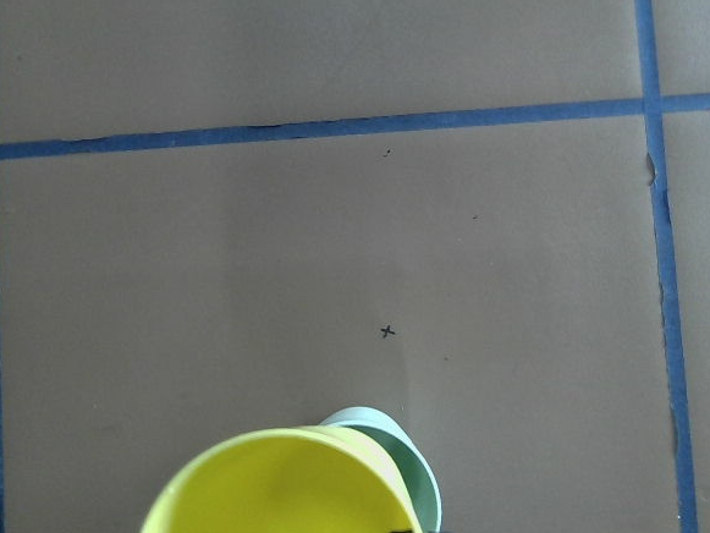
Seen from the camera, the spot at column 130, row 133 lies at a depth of 13.5 inches.
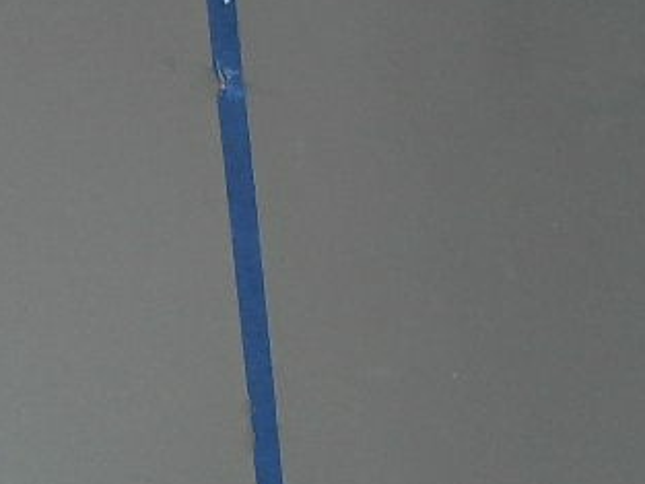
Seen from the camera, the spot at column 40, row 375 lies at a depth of 13.4 inches.
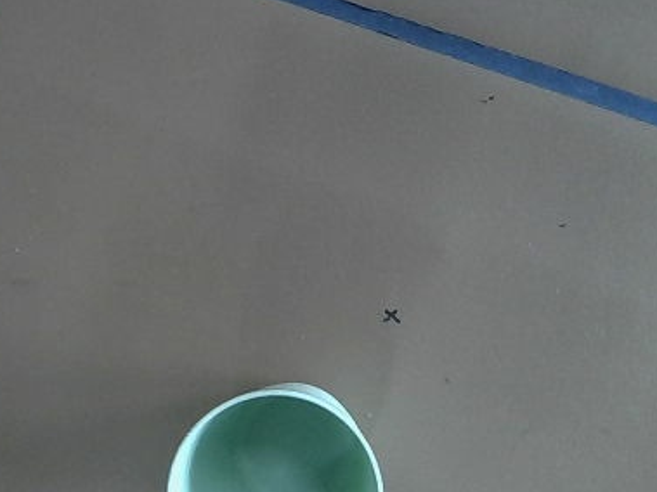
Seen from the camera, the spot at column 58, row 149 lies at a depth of 14.6 inches.
